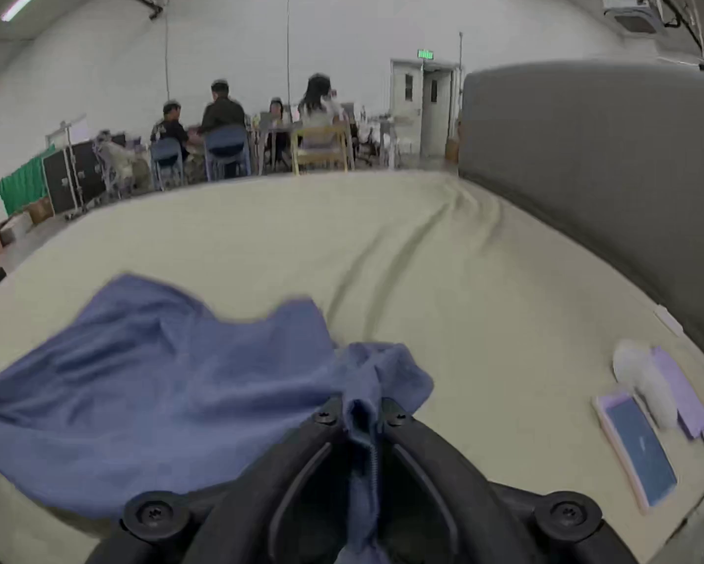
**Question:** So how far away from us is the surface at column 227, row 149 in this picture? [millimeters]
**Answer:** 2571

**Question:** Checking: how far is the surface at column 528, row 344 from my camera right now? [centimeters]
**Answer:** 29.9

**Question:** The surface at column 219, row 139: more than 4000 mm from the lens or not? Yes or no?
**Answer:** no

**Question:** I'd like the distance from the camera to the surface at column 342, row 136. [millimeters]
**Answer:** 2685

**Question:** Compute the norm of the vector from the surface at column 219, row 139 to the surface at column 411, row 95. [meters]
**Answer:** 4.514

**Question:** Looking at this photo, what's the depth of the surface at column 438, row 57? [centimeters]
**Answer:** 457.9

